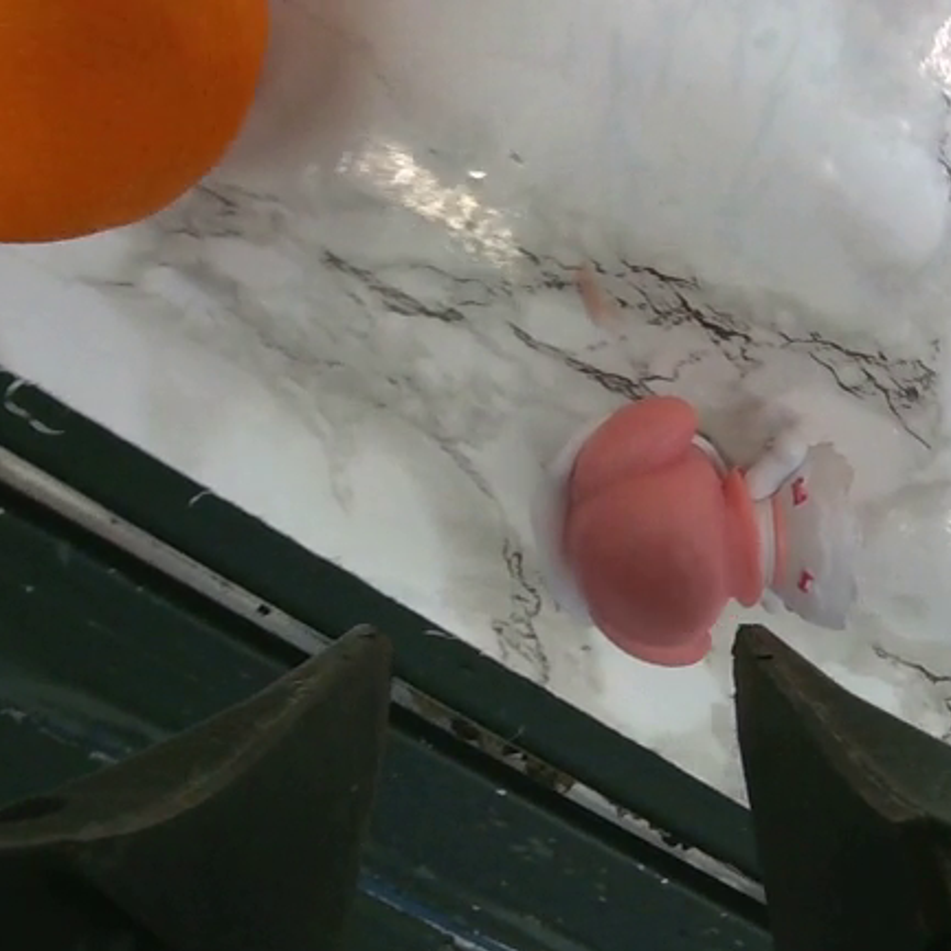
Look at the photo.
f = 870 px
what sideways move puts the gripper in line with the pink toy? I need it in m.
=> Right 0.018 metres
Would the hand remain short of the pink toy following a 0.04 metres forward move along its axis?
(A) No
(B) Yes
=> (A)
